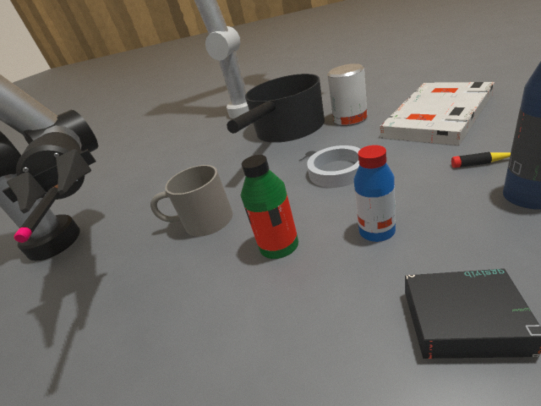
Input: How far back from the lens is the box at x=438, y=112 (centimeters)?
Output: 59.1 centimeters.
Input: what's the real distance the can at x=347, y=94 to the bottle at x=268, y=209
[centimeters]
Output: 39.3 centimeters.
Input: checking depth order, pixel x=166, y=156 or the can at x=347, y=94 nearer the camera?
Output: The can at x=347, y=94.
